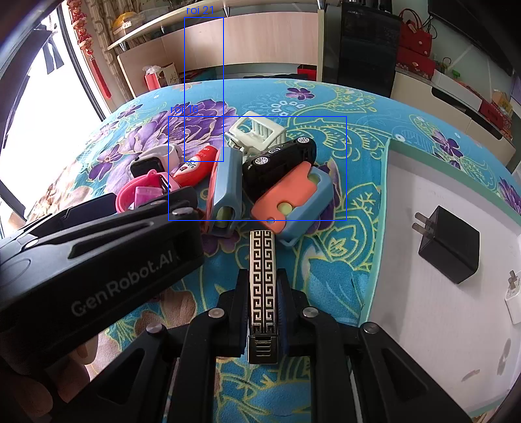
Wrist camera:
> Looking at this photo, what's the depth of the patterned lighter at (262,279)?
Its depth is about 109mm.
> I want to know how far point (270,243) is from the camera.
The depth is 121mm.
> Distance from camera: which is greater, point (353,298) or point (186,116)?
Point (186,116) is further.
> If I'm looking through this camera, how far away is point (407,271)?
Point (407,271) sits about 115mm away.
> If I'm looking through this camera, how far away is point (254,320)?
Maybe 97mm.
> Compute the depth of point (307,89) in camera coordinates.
Close to 258mm.
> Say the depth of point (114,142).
Approximately 252mm.
